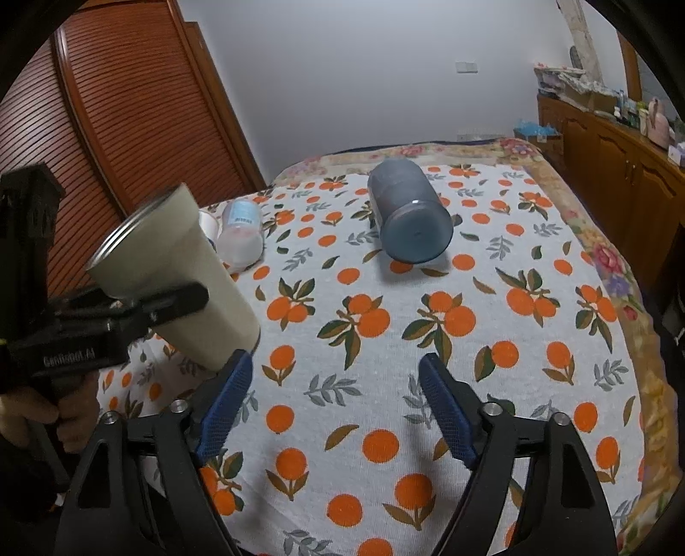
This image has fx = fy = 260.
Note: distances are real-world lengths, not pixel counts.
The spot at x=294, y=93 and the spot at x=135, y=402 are 91.7 inches apart.
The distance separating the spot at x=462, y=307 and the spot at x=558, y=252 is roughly 5.1 inches.
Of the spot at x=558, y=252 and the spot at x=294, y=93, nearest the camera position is the spot at x=558, y=252.
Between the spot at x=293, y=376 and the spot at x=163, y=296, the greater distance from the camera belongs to the spot at x=293, y=376.
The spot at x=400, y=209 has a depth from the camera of 7.7 inches.
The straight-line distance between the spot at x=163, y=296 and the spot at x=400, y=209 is 6.9 inches.
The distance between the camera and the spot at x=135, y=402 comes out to 7.6 inches.
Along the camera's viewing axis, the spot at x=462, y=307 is 7.2 inches out.
